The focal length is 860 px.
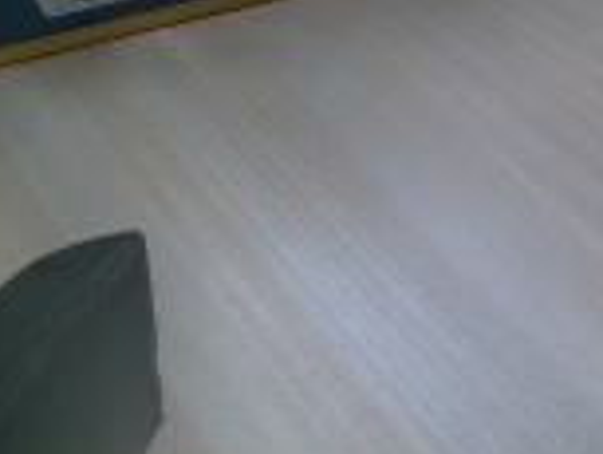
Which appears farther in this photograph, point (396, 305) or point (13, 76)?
point (13, 76)

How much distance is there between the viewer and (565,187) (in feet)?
0.566

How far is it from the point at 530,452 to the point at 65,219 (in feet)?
0.350

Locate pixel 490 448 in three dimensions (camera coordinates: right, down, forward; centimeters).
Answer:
(3.4, 3.9, 15.0)

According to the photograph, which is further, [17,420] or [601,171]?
[601,171]

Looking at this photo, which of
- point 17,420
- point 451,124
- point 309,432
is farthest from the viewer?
point 451,124

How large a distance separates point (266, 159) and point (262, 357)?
1.77 inches

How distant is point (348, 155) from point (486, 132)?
0.030 metres

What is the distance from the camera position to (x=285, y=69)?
0.656 ft

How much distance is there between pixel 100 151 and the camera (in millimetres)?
197

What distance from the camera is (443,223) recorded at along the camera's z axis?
17.4 cm

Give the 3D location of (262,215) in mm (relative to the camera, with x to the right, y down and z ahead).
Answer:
(-7, -3, 182)

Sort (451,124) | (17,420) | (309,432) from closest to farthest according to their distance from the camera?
(17,420) < (309,432) < (451,124)

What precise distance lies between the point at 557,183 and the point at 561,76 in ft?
0.093

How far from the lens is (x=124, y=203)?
0.621 feet

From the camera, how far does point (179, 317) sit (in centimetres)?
17.4

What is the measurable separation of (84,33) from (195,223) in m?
0.058

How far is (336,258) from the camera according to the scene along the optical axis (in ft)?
0.571

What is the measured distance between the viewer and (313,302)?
0.559 feet

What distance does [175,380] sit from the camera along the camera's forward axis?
0.168 meters

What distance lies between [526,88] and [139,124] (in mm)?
87

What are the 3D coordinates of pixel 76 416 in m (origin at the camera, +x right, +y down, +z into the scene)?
(-0.020, 0.018, 0.085)
